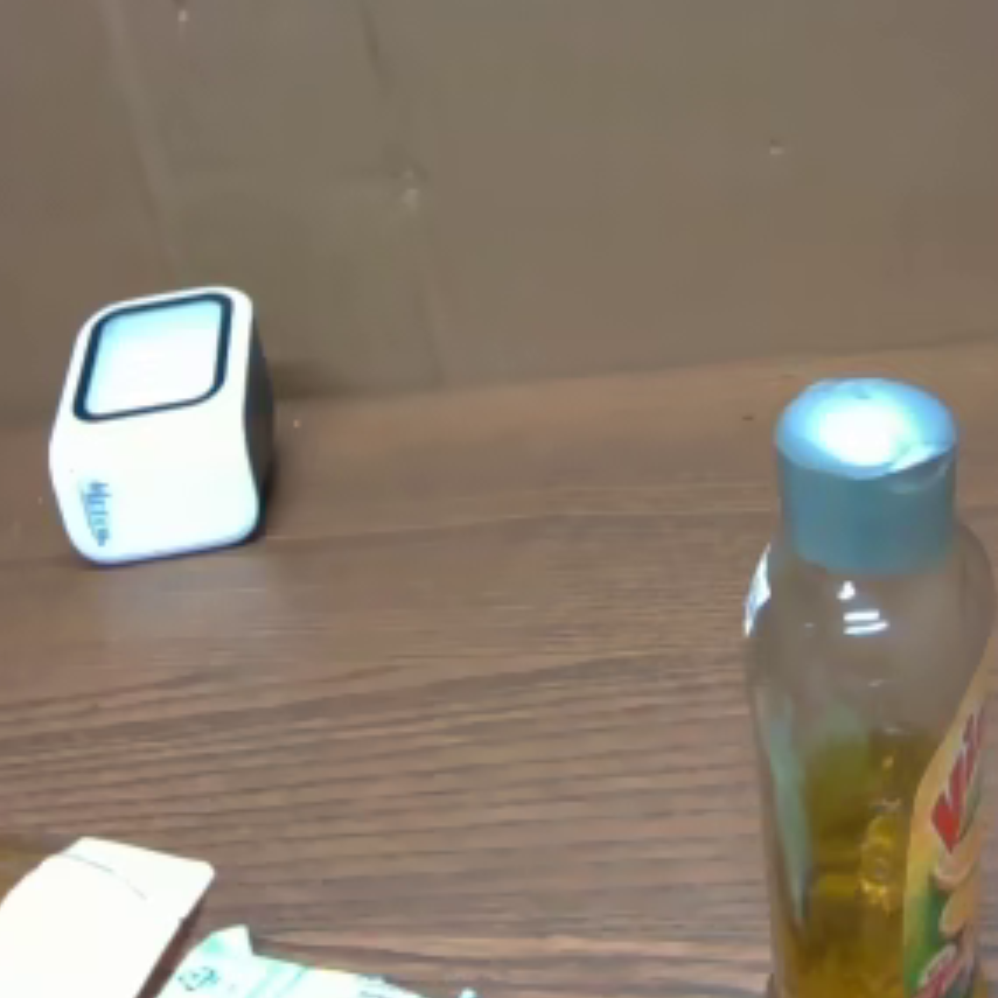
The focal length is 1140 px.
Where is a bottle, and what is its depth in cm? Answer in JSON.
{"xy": [870, 590], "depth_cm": 19.8}
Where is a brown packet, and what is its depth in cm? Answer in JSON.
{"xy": [68, 912], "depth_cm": 31.1}
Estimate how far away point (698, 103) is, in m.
0.566
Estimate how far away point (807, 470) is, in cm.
19.4
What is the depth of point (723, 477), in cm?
51.3
